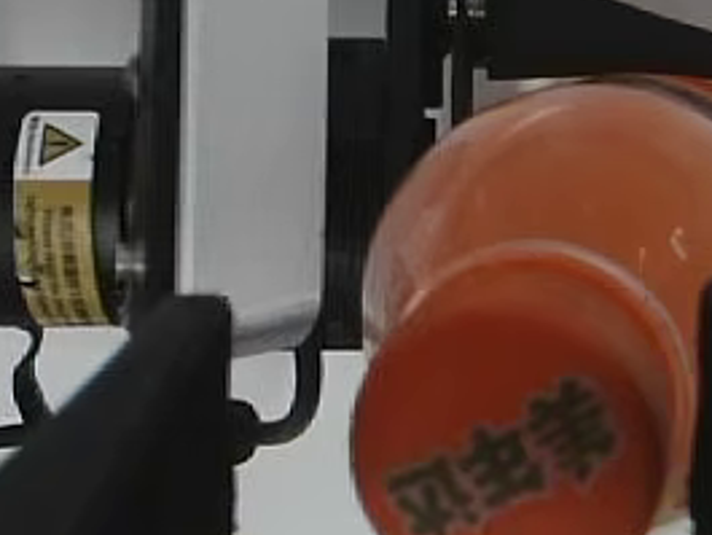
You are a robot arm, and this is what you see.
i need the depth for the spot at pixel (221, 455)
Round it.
12 centimetres
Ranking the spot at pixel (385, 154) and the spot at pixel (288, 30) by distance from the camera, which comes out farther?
the spot at pixel (385, 154)
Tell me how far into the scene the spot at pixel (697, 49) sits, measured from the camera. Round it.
26 centimetres
